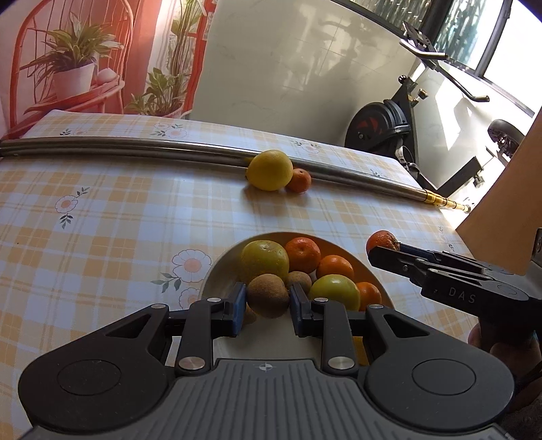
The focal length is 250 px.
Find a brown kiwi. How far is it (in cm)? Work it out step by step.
Location: (268, 295)
Edges: (267, 274), (267, 318)
Size in pixels = 318 − 274 = 44 px
Actual size ≈ 2.6 cm
Depth = focal length × actual size ÷ size in pixels = 250 × 2.6 ÷ 44 = 14.8 cm
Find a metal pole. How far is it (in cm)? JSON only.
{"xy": [136, 147], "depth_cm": 31.1}
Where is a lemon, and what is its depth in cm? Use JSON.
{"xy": [270, 170], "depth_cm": 32.5}
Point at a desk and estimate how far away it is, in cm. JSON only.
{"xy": [119, 217], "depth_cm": 24.8}
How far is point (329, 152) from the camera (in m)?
0.52
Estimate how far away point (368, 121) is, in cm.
126.2
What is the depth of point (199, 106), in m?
1.26
